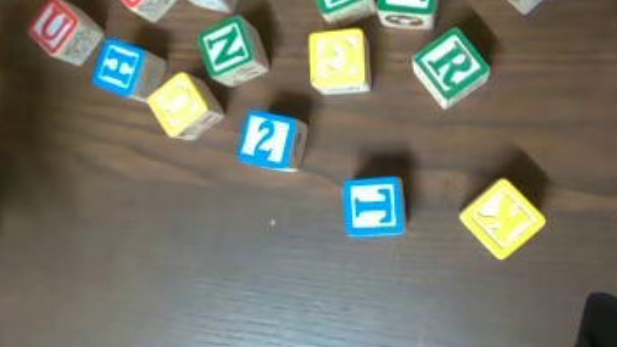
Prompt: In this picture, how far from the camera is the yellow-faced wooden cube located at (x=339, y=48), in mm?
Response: 315 millimetres.

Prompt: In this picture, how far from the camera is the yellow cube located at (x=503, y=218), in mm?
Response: 284 millimetres.

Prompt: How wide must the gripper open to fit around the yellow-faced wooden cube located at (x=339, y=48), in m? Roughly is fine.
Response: 0.03 metres.

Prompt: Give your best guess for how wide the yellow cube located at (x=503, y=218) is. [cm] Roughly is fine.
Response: 3 centimetres.

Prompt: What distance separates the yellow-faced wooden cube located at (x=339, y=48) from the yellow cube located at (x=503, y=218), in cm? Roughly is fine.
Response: 12 centimetres.

